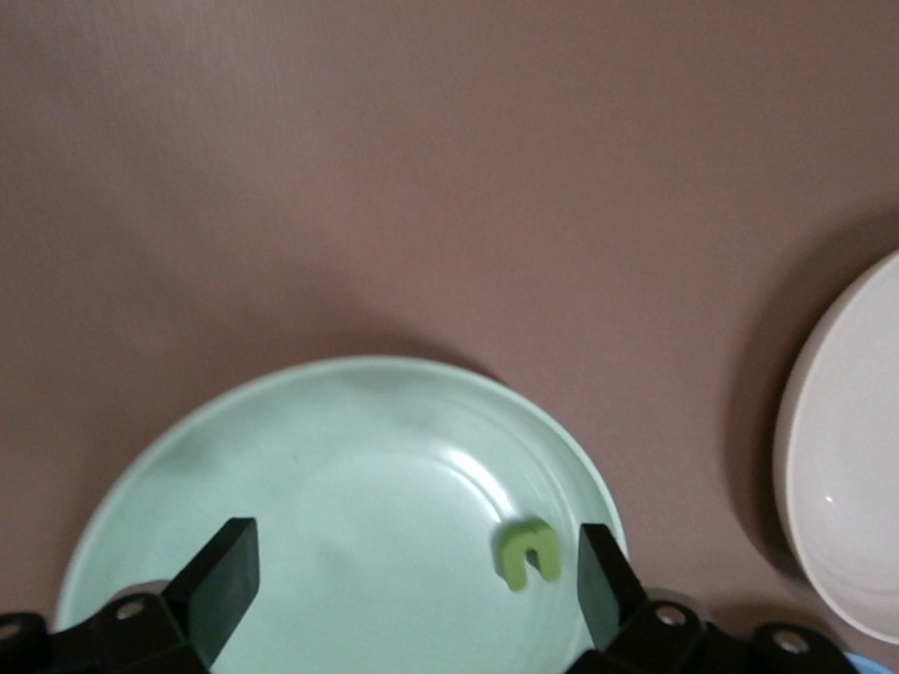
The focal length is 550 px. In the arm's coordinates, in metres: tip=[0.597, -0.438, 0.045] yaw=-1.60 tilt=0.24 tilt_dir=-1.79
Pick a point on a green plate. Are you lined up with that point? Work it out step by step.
Green plate: pixel (379, 469)
Where the gripper would land: (399, 491)
Gap right in the picture ≈ -0.006 m
Gap up in the picture ≈ 0.010 m
Picture right, in the arm's axes = (cos(yaw), sin(yaw)) = (cos(-1.60), sin(-1.60)) = (-0.029, -1.000)
Picture up, in the arm's axes = (-sin(yaw), cos(yaw)) = (1.000, -0.029)
Move = gap right × picture right + gap up × picture up = -0.006 × (-0.029, -1.000) + 0.010 × (1.000, -0.029) = (0.010, 0.006) m
Goal = tip + move = (0.597, -0.438) + (0.010, 0.006) = (0.607, -0.432) m
Length of the move = √(0.010² + 0.006²) = 0.012 m
Lined up (within 0.02 m)? 0.012 < 0.02, so yes
